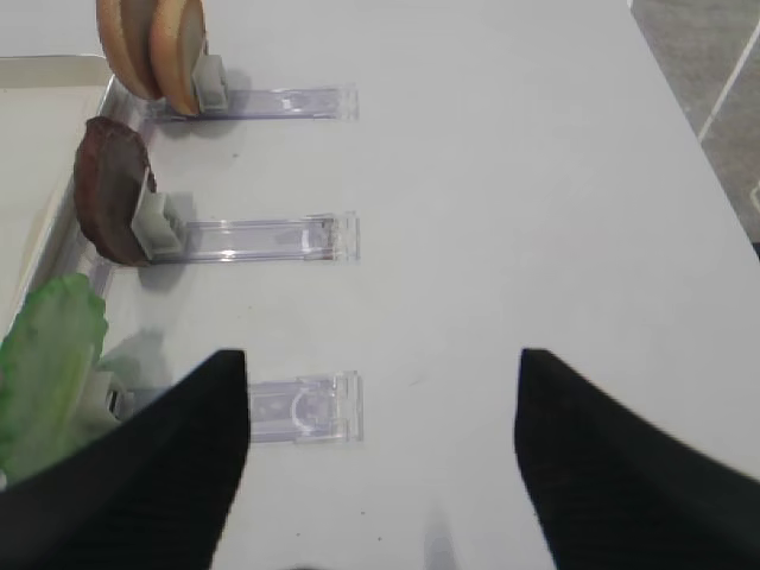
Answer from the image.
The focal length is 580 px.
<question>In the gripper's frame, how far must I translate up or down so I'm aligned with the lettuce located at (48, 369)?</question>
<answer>Down by 70 millimeters.</answer>
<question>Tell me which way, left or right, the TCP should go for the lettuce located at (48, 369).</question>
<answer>Left.</answer>
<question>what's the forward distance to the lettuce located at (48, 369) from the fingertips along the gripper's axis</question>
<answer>~121 millimeters.</answer>
